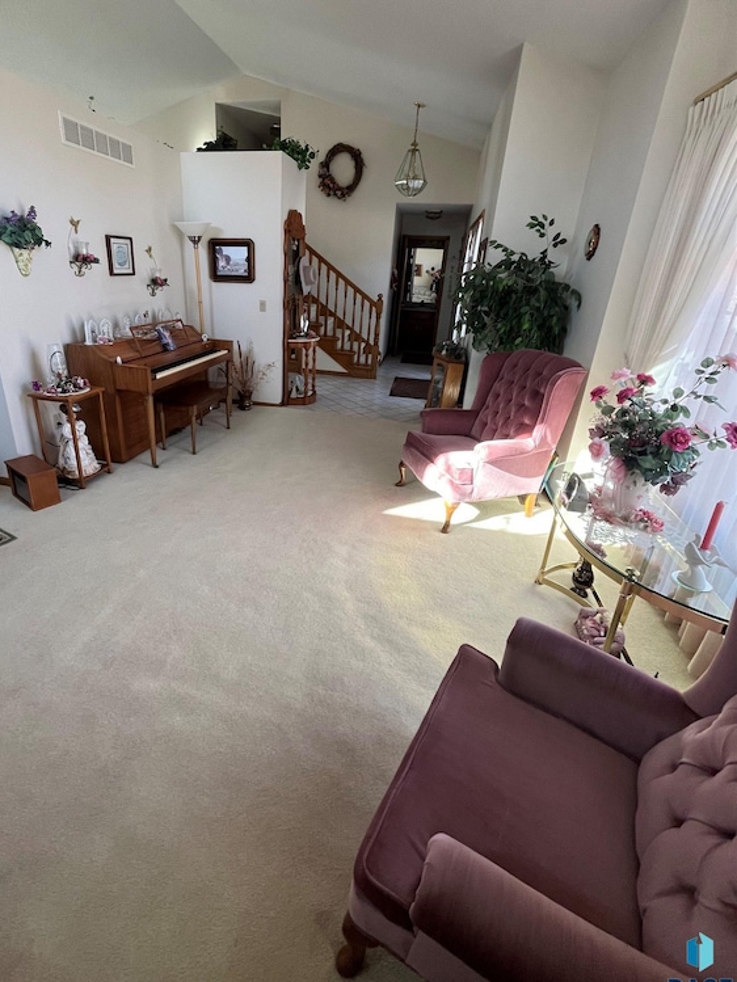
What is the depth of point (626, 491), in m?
1.798
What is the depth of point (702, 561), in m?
1.630
